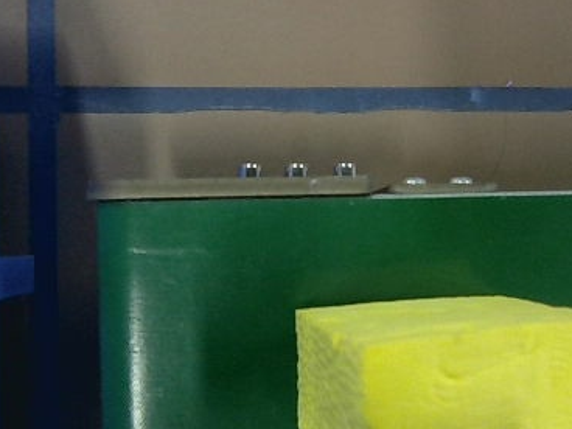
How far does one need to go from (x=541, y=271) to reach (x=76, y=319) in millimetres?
164

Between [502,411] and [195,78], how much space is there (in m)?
0.172

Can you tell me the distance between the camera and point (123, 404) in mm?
203

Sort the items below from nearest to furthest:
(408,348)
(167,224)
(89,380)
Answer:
(408,348)
(167,224)
(89,380)

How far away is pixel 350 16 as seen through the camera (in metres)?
0.273

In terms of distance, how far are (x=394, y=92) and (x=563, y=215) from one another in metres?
0.091

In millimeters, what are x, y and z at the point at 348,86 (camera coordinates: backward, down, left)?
(-273, -49, -24)

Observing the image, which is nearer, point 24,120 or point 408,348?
point 408,348

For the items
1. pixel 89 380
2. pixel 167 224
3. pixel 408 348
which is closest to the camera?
pixel 408 348

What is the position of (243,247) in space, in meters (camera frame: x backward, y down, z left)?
(-0.201, 0.009, 0.012)

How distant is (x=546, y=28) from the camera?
10.85 inches

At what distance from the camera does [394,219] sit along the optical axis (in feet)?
0.666

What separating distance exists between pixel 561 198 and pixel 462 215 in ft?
0.101

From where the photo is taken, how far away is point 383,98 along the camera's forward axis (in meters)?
0.273

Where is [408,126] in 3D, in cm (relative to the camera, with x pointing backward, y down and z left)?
(-27.3, -3.4, -4.7)

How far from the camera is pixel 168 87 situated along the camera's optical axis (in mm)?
271

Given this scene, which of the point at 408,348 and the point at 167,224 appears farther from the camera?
the point at 167,224

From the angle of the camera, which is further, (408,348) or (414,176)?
(414,176)

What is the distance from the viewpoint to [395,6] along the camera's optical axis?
274mm

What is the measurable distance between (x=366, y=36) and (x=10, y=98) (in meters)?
0.133

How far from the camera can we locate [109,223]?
0.202 metres

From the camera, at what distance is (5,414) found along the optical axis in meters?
0.263

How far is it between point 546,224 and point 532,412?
0.071m
